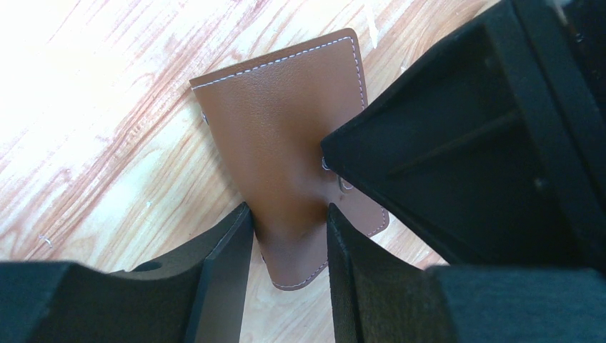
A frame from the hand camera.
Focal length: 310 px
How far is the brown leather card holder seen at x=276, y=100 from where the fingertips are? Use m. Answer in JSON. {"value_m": 0.056}
